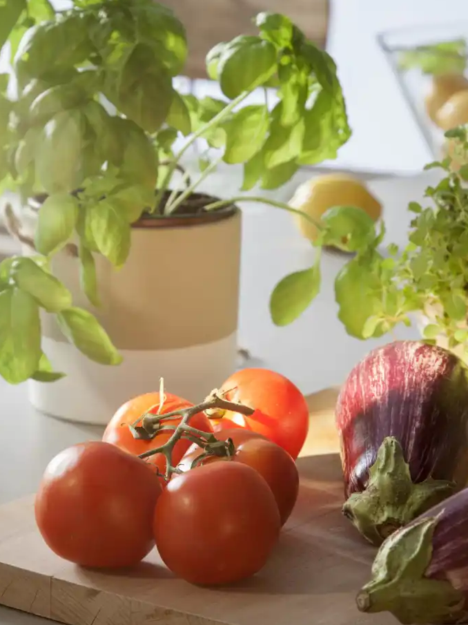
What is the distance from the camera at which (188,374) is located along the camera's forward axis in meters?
1.02

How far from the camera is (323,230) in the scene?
101cm

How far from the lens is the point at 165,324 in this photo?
997 millimetres

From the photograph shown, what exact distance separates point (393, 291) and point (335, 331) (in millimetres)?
309

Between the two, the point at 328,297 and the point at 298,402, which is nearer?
the point at 298,402

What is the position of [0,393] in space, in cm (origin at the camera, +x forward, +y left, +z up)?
(113, 20, -7)

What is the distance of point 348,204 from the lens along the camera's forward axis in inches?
60.9

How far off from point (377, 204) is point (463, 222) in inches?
25.3

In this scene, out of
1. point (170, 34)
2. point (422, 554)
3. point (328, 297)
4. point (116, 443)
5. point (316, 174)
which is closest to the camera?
point (422, 554)

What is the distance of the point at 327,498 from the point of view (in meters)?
0.84

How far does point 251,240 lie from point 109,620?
985 mm

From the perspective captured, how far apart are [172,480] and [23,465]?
0.90 ft

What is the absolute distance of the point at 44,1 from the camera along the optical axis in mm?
1004

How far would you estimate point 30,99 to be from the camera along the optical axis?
0.92 m

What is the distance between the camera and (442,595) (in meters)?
0.65

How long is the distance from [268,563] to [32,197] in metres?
0.38

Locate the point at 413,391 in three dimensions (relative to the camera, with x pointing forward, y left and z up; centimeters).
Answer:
(82, -11, -5)

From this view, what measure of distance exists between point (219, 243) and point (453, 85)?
28.9 inches

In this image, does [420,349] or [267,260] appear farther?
[267,260]

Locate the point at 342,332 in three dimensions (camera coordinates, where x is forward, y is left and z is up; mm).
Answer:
(1318, -106, -20)

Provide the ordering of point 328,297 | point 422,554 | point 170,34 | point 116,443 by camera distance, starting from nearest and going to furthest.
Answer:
1. point 422,554
2. point 116,443
3. point 170,34
4. point 328,297

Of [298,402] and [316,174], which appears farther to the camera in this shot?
[316,174]

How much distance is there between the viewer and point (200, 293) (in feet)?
3.28
